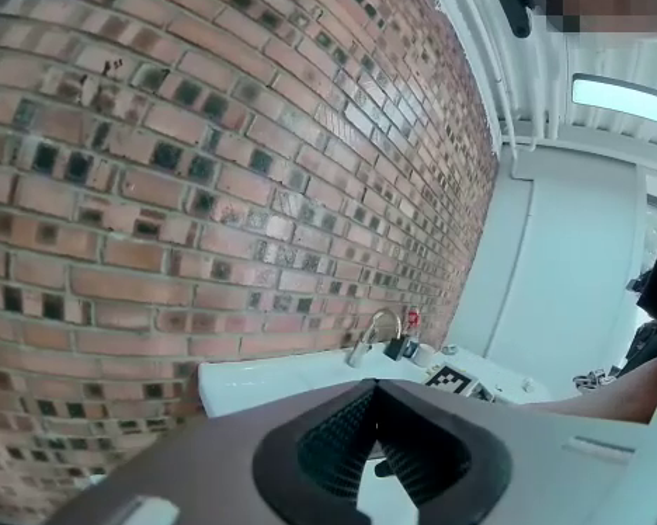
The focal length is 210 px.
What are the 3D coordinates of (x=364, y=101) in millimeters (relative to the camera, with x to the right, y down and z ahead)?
(84, -475, 544)

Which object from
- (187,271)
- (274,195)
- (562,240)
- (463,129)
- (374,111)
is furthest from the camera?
(562,240)

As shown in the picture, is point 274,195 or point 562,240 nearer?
point 274,195

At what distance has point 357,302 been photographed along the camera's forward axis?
29.82 inches

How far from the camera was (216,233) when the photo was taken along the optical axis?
0.431 meters

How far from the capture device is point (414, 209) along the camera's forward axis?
836 mm

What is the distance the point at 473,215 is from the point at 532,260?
25.86 inches

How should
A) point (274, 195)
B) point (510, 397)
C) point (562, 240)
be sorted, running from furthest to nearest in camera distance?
point (562, 240), point (510, 397), point (274, 195)

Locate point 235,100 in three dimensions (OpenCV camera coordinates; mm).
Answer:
(-199, -321, 371)

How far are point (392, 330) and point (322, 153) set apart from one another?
0.831m

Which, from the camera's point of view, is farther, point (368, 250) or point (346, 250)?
point (368, 250)

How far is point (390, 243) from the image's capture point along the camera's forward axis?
79.2 cm

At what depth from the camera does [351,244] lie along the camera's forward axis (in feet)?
2.194

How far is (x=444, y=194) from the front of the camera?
38.32 inches

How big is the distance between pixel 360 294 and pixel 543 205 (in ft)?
6.089

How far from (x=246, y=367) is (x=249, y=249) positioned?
30.4 cm

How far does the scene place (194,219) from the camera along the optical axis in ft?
1.306

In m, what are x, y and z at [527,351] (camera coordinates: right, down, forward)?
(1.524, 0.699, 1.120)

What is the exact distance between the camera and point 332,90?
478mm

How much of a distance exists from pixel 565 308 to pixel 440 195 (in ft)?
4.580

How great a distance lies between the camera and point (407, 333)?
3.139ft

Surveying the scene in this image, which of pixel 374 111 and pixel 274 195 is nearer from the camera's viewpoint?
pixel 274 195

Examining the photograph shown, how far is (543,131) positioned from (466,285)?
155.5cm
